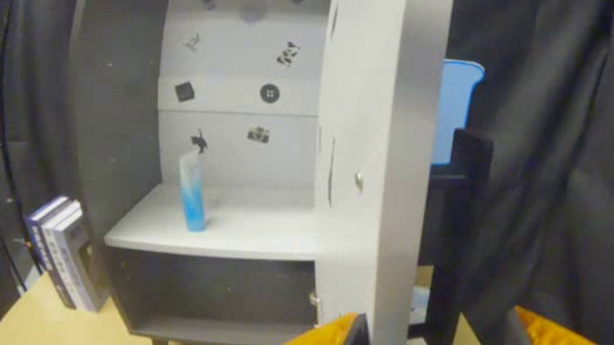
how far away is point (566, 179) from the camera in this shot
(in m) Digits only.
0.830
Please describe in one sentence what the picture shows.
The picture shows a grey and white cabinet with an open compartment holding a blue and white bottle-like object on its shelf, with books standing to the left, a light blue container to the right, dark drapery in the background and orange gripper tips at the bottom edge.
Tell me the distance from the camera to the blue bottle seen at (192, 192). (in m) Digits only.
0.562
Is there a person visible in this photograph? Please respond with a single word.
No
